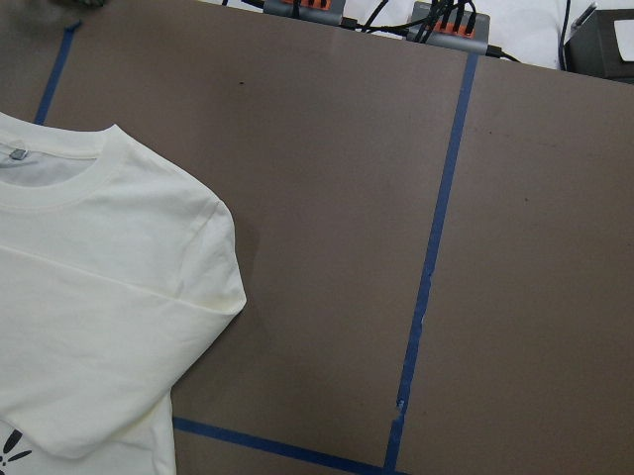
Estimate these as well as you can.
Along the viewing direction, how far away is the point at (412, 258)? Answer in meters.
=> 0.419 meters
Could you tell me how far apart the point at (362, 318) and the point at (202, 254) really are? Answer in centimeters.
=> 15.5 centimeters
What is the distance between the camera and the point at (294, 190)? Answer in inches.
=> 17.0 inches
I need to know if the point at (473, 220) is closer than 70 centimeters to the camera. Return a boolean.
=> True
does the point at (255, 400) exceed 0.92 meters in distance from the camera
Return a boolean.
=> False
